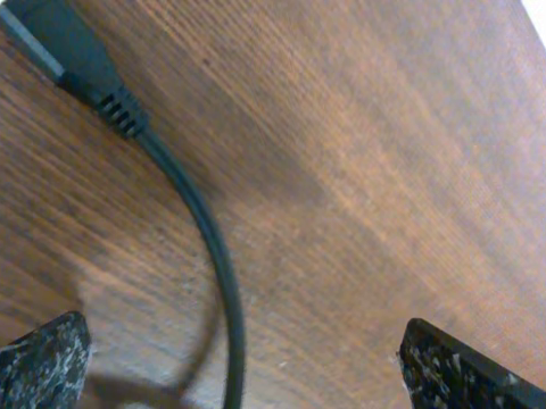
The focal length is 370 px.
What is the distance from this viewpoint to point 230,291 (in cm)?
11.9

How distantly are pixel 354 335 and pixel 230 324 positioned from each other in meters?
0.056

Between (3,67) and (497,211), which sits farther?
(497,211)

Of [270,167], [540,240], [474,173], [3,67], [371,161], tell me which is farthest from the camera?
[540,240]

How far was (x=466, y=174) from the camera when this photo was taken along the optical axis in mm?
178

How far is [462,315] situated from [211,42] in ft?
0.539

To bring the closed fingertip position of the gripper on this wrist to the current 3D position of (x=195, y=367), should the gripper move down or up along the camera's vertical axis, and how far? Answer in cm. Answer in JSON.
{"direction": "down", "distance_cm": 1.8}

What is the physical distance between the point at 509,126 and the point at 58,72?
0.202m

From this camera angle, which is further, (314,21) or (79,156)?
(314,21)

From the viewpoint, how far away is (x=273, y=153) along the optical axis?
0.418ft

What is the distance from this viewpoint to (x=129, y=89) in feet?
0.340

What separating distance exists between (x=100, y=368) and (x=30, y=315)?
0.025 metres

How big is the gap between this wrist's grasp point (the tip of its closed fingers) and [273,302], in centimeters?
3.5

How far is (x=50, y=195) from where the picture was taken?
9.5cm

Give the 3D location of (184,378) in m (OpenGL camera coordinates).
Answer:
(-0.028, -0.055, -0.115)

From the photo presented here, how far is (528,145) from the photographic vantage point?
202 mm

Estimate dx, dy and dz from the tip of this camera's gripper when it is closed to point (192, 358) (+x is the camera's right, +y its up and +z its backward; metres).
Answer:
(-0.019, -0.015, -0.021)

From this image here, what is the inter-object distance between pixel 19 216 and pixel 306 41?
0.351 feet

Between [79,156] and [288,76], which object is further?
[288,76]

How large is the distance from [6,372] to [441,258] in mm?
165

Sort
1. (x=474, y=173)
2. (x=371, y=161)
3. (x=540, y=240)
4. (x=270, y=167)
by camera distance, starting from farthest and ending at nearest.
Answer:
(x=540, y=240) → (x=474, y=173) → (x=371, y=161) → (x=270, y=167)

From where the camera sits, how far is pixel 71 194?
9.7cm

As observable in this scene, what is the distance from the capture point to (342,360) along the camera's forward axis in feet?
0.477

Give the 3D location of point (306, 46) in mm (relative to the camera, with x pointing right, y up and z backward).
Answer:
(12, 57, -133)

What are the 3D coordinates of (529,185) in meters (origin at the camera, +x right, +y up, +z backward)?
(0.137, 0.010, -0.203)

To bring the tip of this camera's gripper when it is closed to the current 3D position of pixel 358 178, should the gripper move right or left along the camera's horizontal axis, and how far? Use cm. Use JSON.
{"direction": "right", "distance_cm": 4.0}

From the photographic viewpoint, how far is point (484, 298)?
18.8cm
